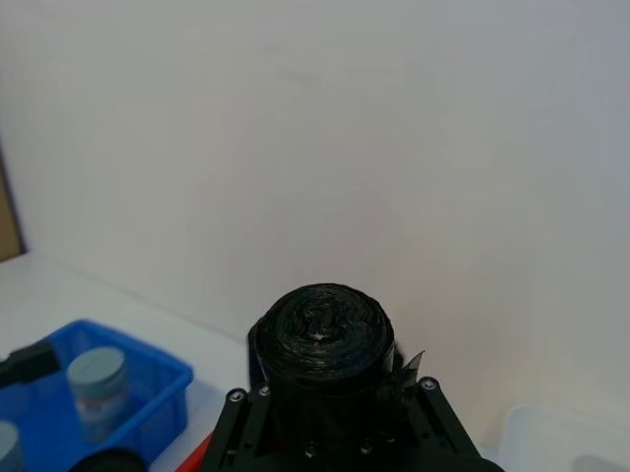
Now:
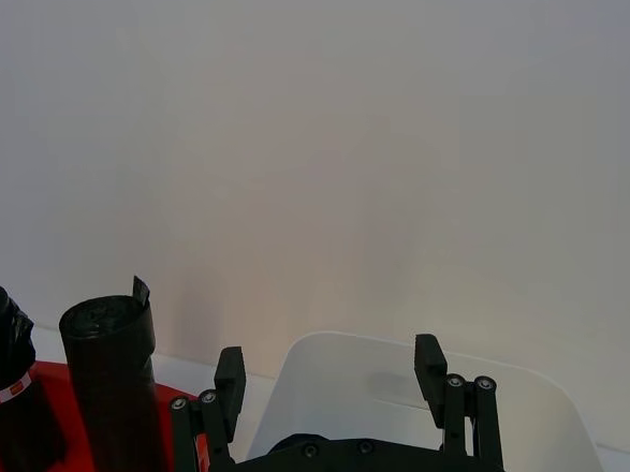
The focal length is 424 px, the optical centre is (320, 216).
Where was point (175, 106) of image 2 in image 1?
[421, 192]
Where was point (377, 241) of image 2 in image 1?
[596, 328]
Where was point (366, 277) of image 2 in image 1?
[578, 359]
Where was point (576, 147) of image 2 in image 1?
out of view
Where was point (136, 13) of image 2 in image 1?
[404, 121]
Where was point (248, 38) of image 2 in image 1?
[499, 145]
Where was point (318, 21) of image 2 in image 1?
[568, 137]
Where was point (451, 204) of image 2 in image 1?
out of view
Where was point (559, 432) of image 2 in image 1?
out of view
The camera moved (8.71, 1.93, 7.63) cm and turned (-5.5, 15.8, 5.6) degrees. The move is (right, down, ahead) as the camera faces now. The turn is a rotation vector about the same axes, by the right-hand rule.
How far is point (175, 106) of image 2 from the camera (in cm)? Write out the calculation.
Same point in image 1: (421, 192)
Lens distortion: small
Corrected for the turn = (421, 192) rotated by (5.5, -15.8, -5.6) degrees = (298, 148)
Disparity in x = 298 - 175 = 123 px
Pixels from centre = 298 - 320 = -22 px
Depth = (focal length · move right - pixels from centre · move ahead) / disparity = (424 · 8.71 - (-22) · 7.63) / 123 = (3693.04 - (-167.86)) / 123 = 3860.9 / 123 = 31.4 cm
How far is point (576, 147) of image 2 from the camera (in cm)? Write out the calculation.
Same point in image 1: out of view, so can't triangulate
Depth by eye ≈ 26.8 cm
